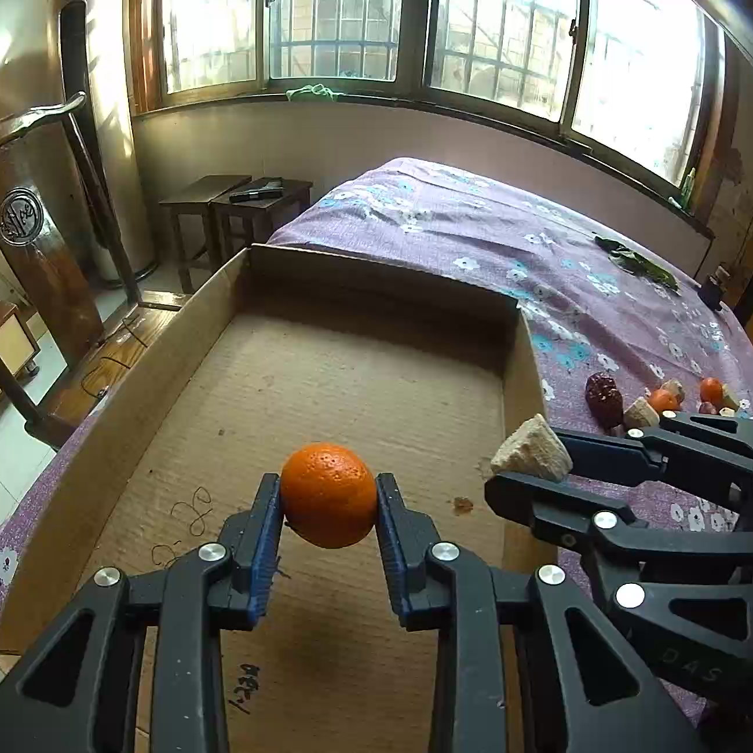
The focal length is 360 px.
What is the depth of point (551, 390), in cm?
23.0
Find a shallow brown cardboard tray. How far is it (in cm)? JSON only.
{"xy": [405, 367], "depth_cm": 22.5}
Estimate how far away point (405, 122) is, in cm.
100.4
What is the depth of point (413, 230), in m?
0.383
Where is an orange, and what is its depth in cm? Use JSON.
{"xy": [328, 487], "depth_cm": 10.4}
